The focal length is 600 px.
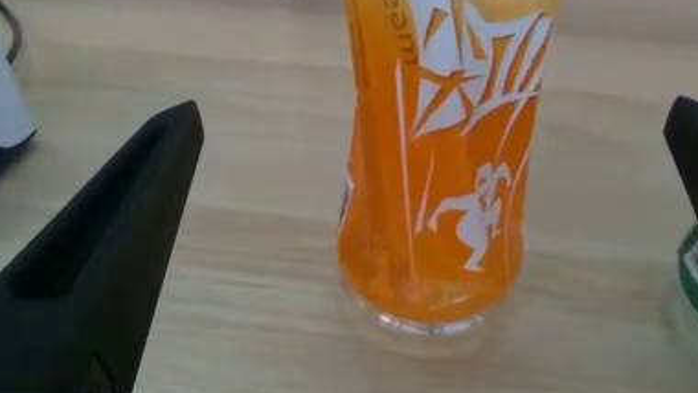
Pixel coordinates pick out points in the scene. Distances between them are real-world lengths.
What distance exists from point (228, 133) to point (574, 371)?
216 millimetres

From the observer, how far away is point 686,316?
0.744 feet

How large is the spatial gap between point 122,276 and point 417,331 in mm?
163

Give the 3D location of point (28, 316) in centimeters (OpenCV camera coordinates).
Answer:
(-4.0, 1.5, 7.9)

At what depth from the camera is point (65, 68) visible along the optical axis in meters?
0.400

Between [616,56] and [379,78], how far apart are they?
313mm

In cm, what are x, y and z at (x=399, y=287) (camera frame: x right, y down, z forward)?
(1.8, 3.1, 20.7)

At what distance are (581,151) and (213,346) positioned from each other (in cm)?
21.3

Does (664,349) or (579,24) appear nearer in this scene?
(664,349)

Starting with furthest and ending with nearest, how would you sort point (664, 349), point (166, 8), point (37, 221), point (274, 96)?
1. point (166, 8)
2. point (274, 96)
3. point (37, 221)
4. point (664, 349)

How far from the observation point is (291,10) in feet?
1.536

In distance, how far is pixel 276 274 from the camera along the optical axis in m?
0.261

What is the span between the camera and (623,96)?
14.35 inches

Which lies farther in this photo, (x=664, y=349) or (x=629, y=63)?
(x=629, y=63)

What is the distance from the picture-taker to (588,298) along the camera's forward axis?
0.806 feet

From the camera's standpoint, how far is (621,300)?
0.802 feet

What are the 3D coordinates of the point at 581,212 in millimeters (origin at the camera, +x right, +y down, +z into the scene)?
(113, 8, 285)

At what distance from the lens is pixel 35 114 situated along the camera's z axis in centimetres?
35.6

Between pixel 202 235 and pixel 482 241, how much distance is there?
0.455ft

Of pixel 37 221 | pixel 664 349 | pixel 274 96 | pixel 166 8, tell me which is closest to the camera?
pixel 664 349

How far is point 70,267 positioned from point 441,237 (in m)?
0.119

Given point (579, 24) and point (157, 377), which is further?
point (579, 24)

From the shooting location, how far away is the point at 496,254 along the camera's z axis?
20.2cm
